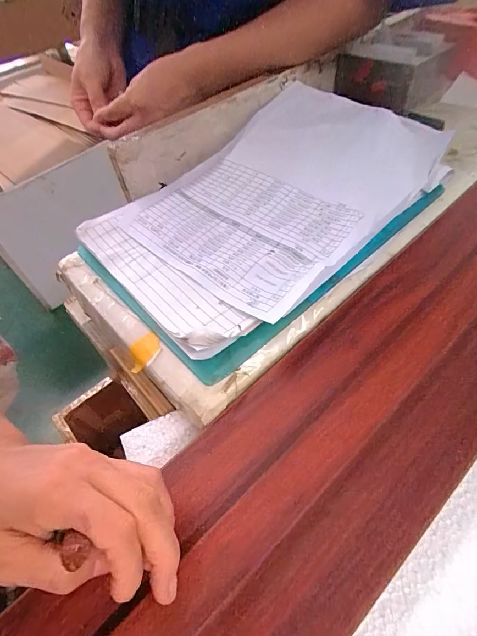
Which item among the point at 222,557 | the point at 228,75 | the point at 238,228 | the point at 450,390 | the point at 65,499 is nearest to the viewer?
the point at 65,499

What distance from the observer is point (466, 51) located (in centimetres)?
50.3

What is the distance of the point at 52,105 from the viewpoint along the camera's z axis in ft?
5.15

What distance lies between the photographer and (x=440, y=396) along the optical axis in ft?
0.79

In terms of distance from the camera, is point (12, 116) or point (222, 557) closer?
point (222, 557)

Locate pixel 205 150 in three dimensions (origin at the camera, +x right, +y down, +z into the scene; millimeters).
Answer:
(-37, -188, 400)

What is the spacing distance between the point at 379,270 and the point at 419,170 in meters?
0.12

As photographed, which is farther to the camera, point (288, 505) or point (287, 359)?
point (287, 359)

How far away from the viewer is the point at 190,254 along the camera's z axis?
0.32 meters

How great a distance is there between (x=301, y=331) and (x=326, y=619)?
175 mm

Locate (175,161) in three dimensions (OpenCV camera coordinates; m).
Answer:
(-0.070, -0.174, 0.393)

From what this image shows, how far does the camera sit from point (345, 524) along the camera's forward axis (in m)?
0.20

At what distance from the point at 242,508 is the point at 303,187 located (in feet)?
0.93

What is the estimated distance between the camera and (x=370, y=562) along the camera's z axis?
0.19 m

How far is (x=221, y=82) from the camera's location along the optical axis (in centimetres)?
41.1

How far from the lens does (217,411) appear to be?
249mm

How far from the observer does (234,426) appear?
0.25m

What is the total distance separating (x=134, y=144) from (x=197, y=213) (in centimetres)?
9.6

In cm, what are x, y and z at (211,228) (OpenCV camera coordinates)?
(-2.5, -8.6, 33.9)

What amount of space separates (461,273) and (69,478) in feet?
1.05

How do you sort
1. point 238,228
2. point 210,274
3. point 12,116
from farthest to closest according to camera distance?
point 12,116
point 238,228
point 210,274

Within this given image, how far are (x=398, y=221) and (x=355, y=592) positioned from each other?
291 mm
